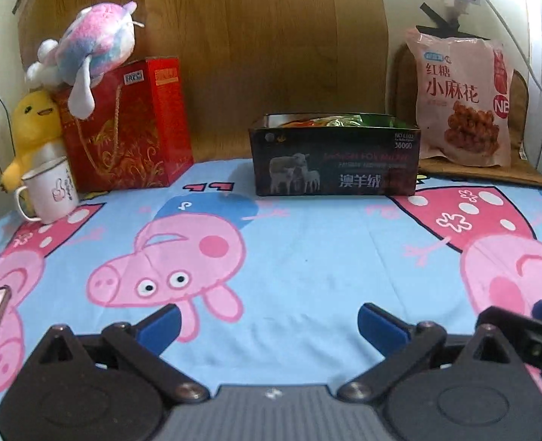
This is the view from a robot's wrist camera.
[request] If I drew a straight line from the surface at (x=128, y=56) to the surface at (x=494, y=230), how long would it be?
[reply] Somewhere around 57.3cm.
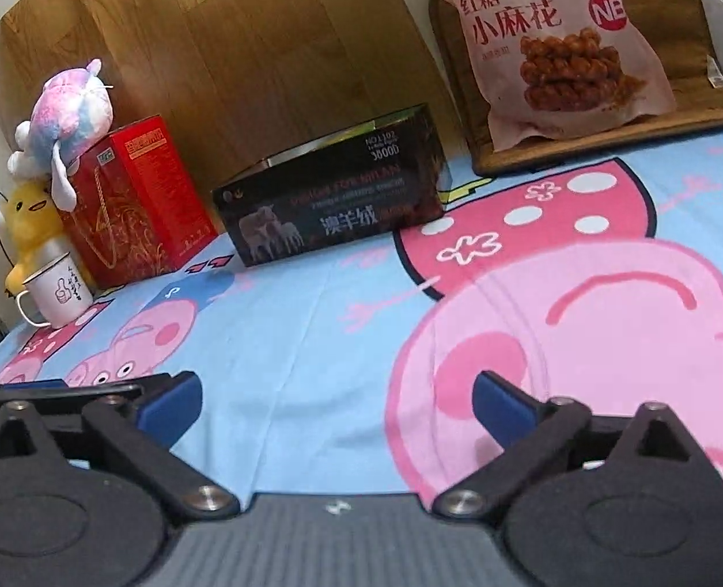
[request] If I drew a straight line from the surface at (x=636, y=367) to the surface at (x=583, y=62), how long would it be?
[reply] Somewhere around 32.1cm.
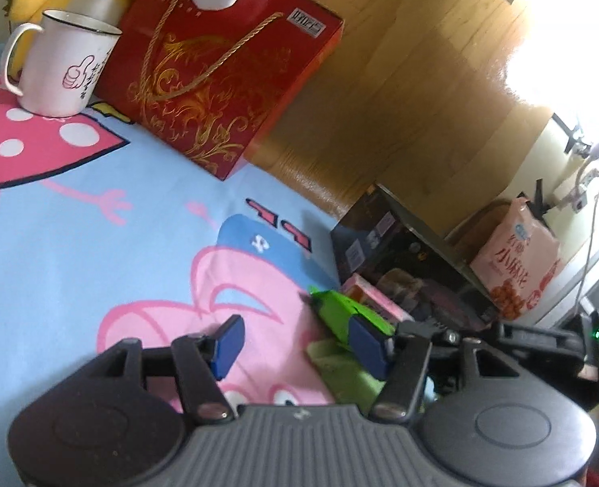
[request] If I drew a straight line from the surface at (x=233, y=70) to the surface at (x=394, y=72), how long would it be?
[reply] Somewhere around 22.2cm.
